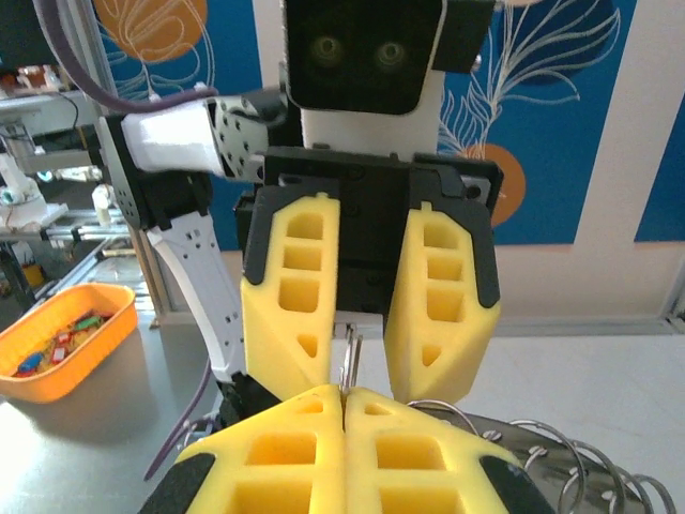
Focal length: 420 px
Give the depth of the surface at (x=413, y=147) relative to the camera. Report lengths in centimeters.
roughly 16.5 cm
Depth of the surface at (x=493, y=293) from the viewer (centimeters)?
roughly 11.6 cm
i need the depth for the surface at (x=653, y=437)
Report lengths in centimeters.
roughly 56.6 cm
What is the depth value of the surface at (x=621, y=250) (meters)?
roughly 0.776 m
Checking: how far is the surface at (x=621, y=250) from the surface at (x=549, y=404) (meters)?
roughly 0.351 m
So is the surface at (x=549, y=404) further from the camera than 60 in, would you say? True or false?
false
